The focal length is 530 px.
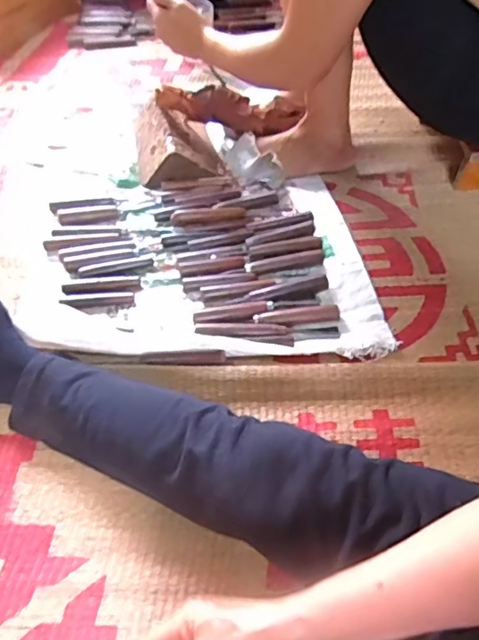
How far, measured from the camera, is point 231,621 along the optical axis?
0.382 meters

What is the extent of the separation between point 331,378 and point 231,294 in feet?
0.623

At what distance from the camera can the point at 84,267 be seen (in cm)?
78.6

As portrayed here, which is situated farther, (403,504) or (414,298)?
(414,298)

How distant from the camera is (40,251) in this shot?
2.657ft

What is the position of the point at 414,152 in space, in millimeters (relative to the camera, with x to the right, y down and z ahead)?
(307, -294, 924)

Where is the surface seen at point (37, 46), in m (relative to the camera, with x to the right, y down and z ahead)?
(-0.446, -0.604, 1.207)

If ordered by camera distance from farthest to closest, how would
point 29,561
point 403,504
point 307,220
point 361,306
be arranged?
point 307,220 > point 361,306 > point 29,561 > point 403,504

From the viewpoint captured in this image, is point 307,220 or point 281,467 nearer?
point 281,467

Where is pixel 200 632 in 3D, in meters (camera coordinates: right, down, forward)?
(-0.027, 0.223, 0.384)

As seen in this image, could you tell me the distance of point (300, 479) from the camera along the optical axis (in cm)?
47.8

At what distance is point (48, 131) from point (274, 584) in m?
0.865

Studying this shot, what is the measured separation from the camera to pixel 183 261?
0.783m

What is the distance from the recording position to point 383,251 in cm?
79.8

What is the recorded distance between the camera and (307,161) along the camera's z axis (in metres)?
0.903

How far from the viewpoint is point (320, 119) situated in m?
0.823

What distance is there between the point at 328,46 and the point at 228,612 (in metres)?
0.655

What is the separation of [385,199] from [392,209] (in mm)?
29

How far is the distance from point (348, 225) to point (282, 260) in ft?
0.445

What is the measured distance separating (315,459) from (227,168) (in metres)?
0.603

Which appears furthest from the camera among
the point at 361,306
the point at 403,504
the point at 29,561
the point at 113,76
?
the point at 113,76

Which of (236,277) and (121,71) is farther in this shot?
(121,71)

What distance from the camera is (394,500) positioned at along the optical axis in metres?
0.452
